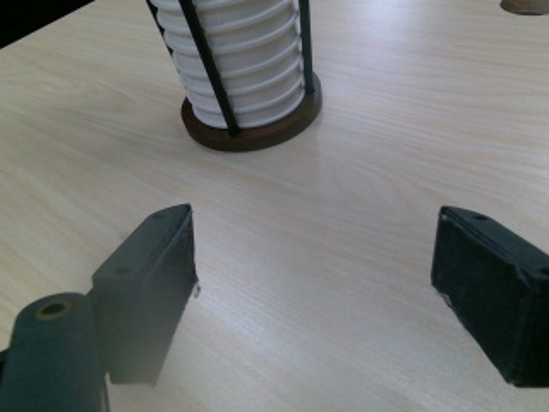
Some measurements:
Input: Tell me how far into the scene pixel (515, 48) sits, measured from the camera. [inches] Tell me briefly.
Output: 11 inches from the camera.
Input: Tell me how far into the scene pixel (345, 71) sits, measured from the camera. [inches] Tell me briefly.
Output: 12 inches from the camera.
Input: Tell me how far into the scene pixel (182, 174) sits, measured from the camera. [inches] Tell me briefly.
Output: 10 inches from the camera.
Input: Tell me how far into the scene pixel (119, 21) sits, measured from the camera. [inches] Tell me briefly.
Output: 18 inches from the camera.
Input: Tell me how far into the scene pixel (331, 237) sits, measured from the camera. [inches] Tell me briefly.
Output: 8 inches from the camera.
